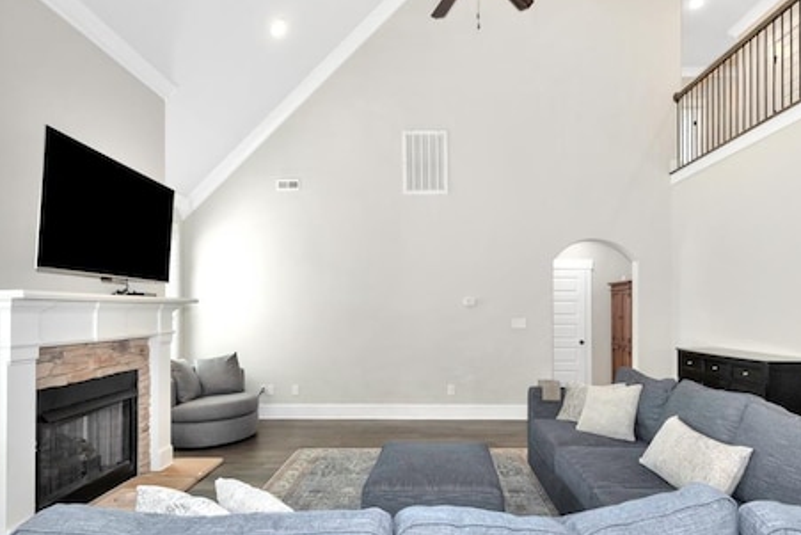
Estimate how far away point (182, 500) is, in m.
1.445
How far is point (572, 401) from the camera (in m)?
3.913
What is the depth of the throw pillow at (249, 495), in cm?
150.2
